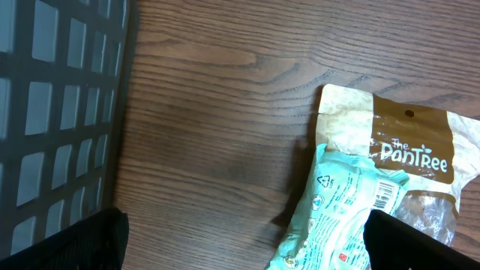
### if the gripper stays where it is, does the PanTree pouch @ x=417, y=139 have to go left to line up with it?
yes

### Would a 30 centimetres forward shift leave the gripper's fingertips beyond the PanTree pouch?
yes

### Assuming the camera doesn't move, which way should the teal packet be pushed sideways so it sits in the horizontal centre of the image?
left

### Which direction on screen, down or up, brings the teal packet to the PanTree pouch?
up

